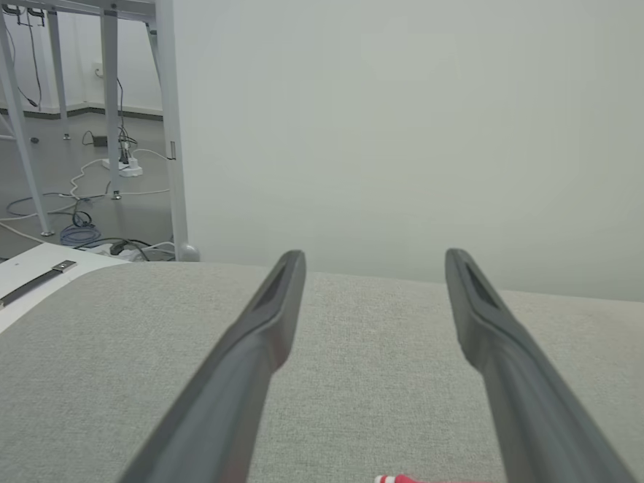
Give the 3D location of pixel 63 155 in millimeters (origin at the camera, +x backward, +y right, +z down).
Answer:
(-1982, -1358, -459)

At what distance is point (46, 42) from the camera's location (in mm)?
2191

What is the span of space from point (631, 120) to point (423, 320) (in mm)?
544

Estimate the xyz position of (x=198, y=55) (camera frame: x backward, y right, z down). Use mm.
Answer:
(-601, -203, -308)

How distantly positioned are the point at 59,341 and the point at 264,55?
0.487 m

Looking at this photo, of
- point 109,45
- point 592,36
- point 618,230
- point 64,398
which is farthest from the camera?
point 109,45

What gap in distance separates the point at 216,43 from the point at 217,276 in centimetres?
38.3

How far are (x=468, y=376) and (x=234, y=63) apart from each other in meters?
0.579

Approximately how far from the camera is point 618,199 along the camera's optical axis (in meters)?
0.623

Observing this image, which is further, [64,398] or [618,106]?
[618,106]

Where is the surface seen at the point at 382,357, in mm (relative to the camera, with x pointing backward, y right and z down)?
(-354, 61, 117)

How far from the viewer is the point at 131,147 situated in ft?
7.257

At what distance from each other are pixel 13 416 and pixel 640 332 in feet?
2.234

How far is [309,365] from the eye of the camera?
0.341m

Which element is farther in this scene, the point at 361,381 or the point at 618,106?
the point at 618,106

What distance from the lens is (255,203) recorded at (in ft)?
2.346

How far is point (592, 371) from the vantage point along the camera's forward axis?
350 mm

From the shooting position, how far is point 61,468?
10.08 inches

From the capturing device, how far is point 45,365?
339 mm

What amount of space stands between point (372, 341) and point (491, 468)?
153 mm

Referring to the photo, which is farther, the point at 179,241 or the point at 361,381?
the point at 179,241

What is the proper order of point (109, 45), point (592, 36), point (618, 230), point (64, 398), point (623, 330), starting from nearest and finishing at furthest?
point (64, 398), point (623, 330), point (592, 36), point (618, 230), point (109, 45)

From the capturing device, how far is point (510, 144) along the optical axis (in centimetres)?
60.3
